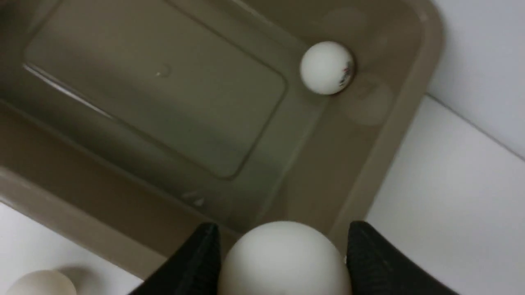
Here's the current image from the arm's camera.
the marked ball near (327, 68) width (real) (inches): 1.6
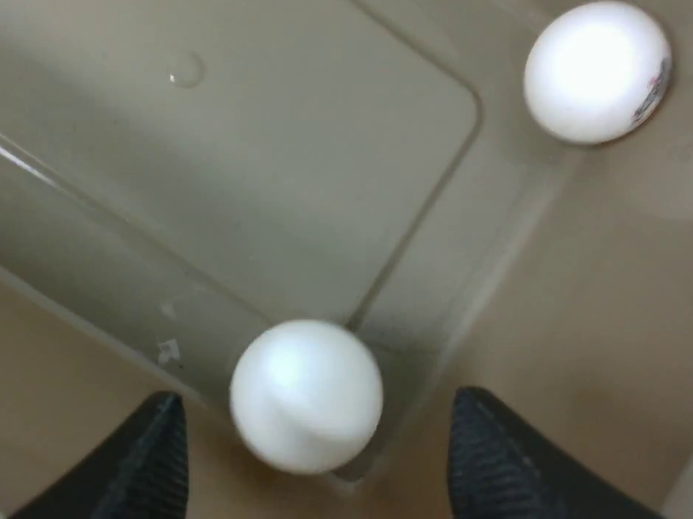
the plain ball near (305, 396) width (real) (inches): 1.6
